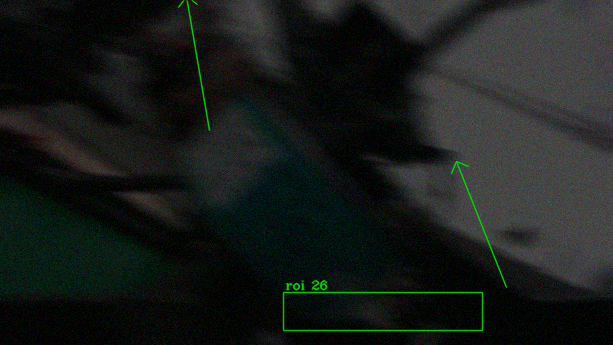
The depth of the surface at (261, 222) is 82 mm.
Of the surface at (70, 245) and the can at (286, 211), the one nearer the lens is the can at (286, 211).
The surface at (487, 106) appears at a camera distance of 2865 mm.
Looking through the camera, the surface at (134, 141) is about 3032 mm away.
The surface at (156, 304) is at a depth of 43 mm.
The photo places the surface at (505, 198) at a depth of 2949 mm.
